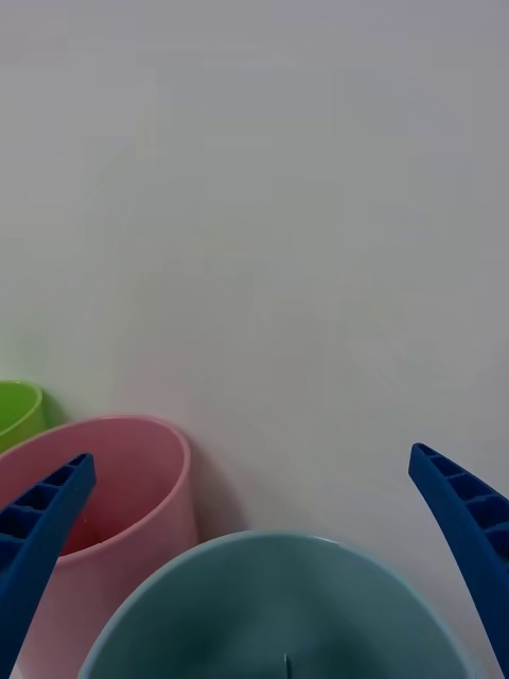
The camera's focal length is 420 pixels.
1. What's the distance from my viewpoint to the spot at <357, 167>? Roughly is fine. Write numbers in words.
two hundred twenty-two millimetres
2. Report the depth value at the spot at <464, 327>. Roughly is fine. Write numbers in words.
two hundred seventeen millimetres
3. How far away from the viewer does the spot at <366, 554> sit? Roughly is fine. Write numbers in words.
two hundred seventeen millimetres
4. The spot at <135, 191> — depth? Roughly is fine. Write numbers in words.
three hundred seven millimetres
